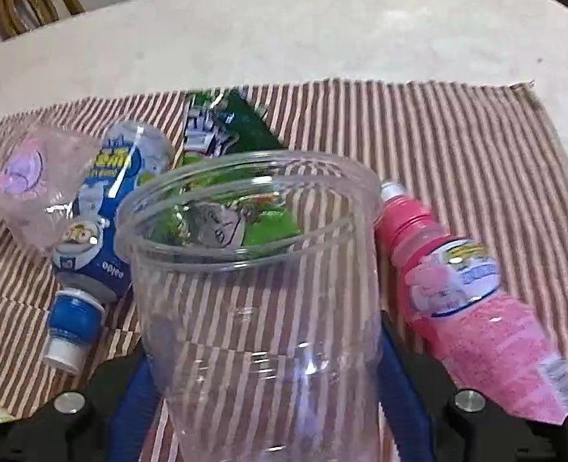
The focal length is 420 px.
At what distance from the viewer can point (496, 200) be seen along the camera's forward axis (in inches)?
9.68

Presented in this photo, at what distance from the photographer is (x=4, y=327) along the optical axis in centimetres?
24.9

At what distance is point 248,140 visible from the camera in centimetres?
25.3

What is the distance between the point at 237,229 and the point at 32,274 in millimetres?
262

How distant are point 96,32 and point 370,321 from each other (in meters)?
0.657

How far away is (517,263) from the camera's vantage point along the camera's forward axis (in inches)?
8.62

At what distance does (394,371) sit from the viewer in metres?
0.093

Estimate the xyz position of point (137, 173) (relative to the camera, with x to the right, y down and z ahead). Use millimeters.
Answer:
(-95, -37, 254)

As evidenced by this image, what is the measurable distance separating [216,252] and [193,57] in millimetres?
398

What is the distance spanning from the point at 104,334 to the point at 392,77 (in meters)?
0.311

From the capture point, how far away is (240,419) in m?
0.090

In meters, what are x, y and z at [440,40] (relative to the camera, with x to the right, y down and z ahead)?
(0.164, -0.194, 0.373)

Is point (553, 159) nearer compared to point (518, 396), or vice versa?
point (518, 396)

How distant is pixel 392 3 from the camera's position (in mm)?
439

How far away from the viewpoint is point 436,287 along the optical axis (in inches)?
6.82

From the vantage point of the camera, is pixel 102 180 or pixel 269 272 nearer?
pixel 269 272

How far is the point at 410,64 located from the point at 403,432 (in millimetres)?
347

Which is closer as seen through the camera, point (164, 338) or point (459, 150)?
point (164, 338)

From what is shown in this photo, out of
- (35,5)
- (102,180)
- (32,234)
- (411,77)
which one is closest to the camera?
(102,180)

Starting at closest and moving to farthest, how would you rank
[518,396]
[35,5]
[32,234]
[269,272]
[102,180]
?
1. [269,272]
2. [518,396]
3. [102,180]
4. [32,234]
5. [35,5]

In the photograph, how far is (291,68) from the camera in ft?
1.235

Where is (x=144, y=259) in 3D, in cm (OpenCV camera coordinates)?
(-3.3, 0.7, 9.5)

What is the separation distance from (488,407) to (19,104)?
23.58 inches
